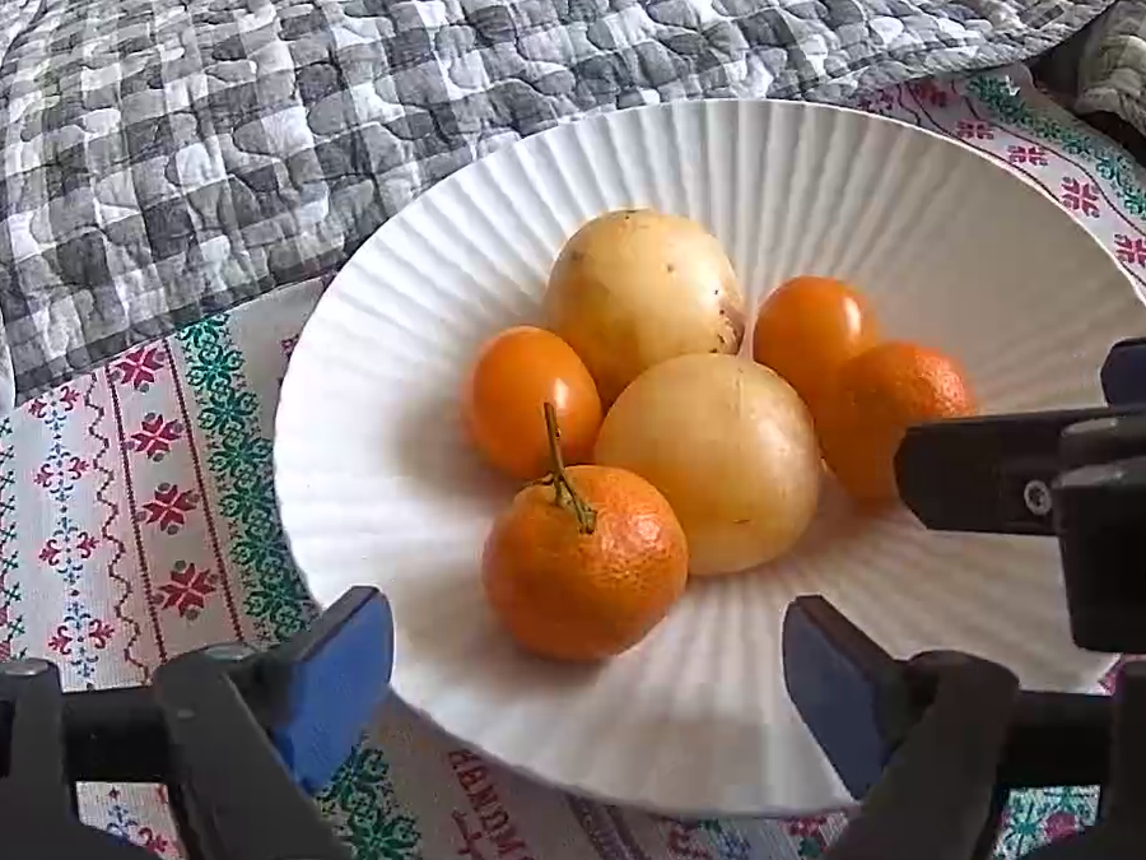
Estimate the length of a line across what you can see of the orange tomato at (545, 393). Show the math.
Real size ≈ 3.0 cm
Edge pixels: (465, 425), (589, 376)
Size in the image = sqrt((589 - 465)^2 + (425 - 376)^2) = 133 px
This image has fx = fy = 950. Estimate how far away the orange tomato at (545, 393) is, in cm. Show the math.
Distance = focal length * real size / size in the image = 950 * 3.0 / 133 = 21.4 cm
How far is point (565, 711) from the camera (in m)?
0.167
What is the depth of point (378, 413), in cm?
22.4
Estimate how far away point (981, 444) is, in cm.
14.3
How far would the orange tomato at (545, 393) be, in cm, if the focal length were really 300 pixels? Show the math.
Distance = focal length * real size / size in the image = 300 * 3.0 / 133 = 6.8 cm
